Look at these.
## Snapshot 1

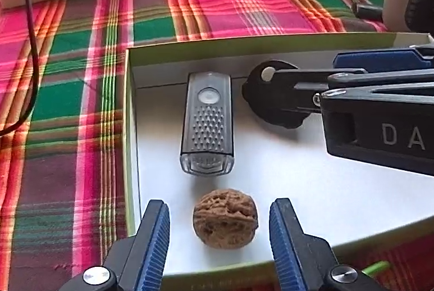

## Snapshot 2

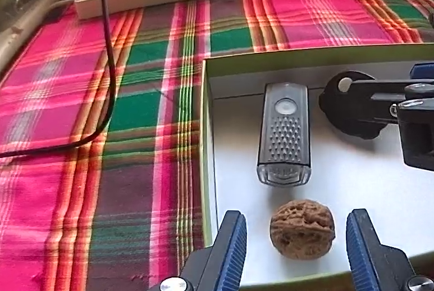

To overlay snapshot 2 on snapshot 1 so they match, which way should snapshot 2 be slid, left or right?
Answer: left
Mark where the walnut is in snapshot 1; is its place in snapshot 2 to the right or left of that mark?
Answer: right
